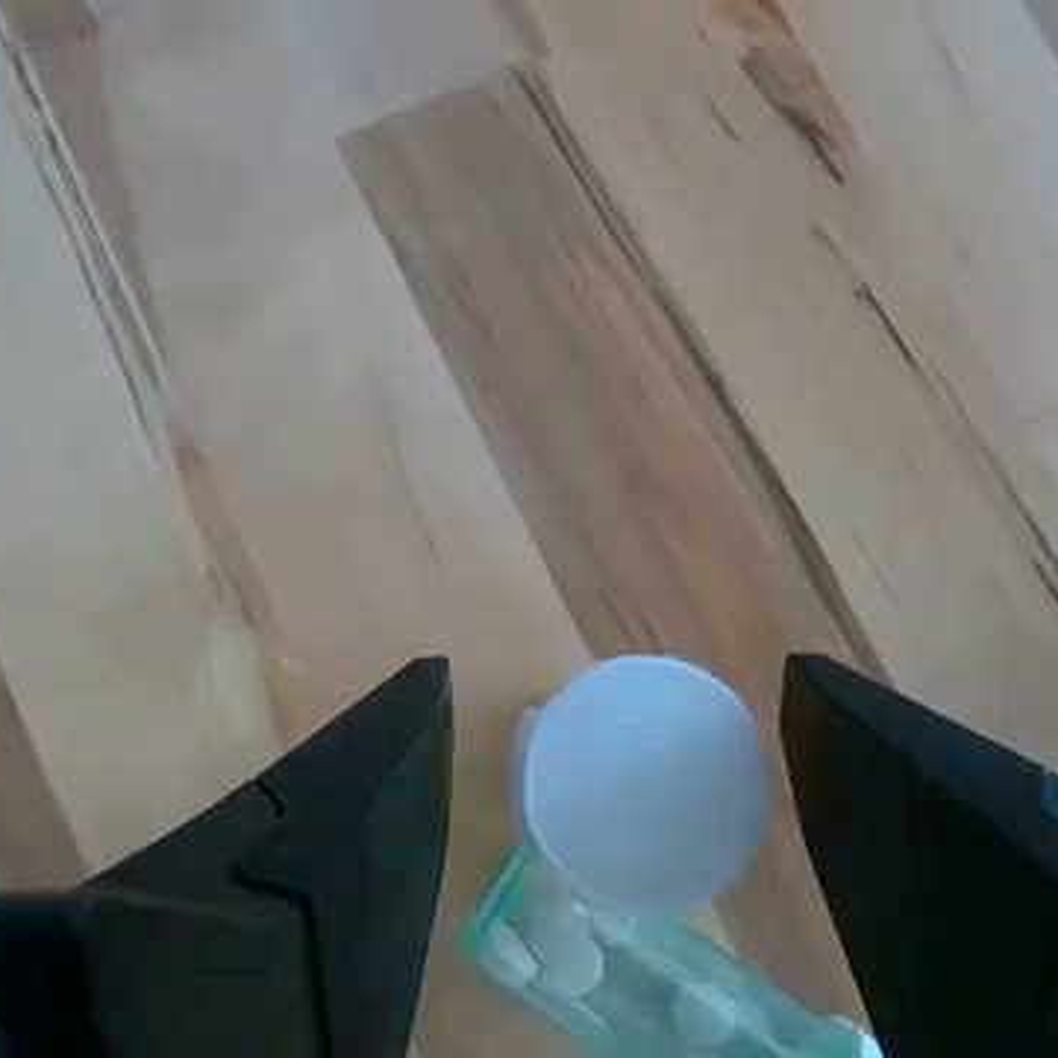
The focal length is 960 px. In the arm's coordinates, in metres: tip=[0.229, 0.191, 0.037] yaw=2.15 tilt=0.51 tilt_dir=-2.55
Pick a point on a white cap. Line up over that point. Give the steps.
White cap: pixel (645, 792)
Going straight down, the gripper lands at: (629, 694)
Offset right in the image: about 0.001 m
Offset up in the image: about -0.011 m
Image right, in the arm's axes = (cos(yaw), sin(yaw)) = (cos(2.15), sin(2.15)) = (-0.547, 0.837)
Image up, in the arm's axes = (-sin(yaw), cos(yaw)) = (-0.837, -0.547)
Move = offset right * image right + offset up * image up = 0.001 * (-0.547, 0.837) + (-0.011) * (-0.837, -0.547) = (0.009, 0.007) m
Goal = tip + move = (0.229, 0.191) + (0.009, 0.007) = (0.238, 0.198) m
Length of the move = sqrt(0.009^2 + 0.007^2) = 0.011 m
Lined up before the move (within 0.02 m)? 0.011 < 0.02, so yes
